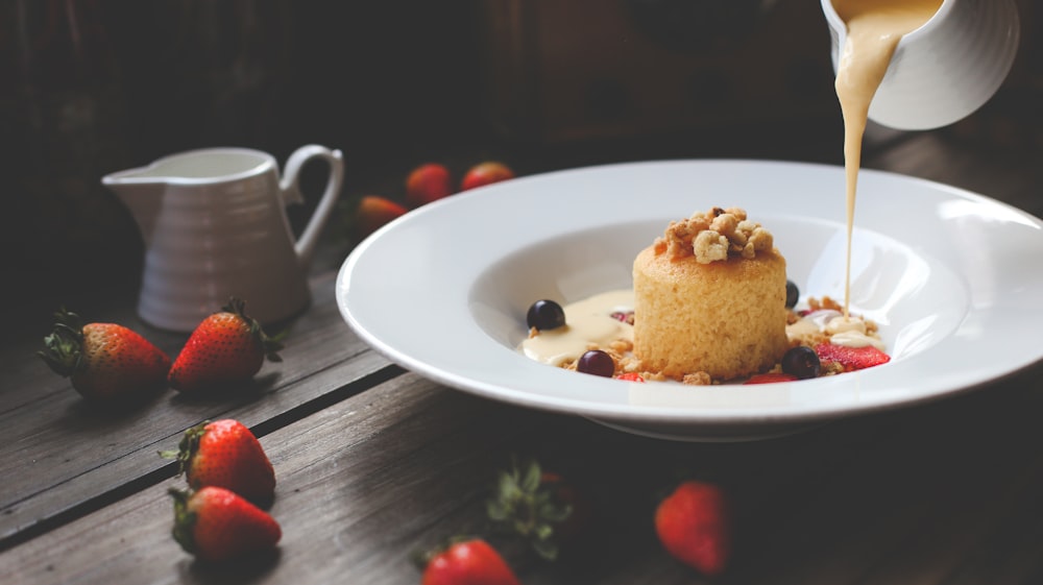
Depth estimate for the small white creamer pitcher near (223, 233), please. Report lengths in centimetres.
Approx. 63.3 centimetres.

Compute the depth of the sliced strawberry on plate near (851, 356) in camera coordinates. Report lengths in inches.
Approx. 22.9 inches.

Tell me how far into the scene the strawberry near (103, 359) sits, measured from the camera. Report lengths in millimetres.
Approx. 572 millimetres.

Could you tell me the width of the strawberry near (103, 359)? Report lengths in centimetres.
Approx. 3.0 centimetres.

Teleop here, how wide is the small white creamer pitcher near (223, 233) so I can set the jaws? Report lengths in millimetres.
Approx. 85 millimetres.

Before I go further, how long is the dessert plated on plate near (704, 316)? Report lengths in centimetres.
Approx. 13.4 centimetres.

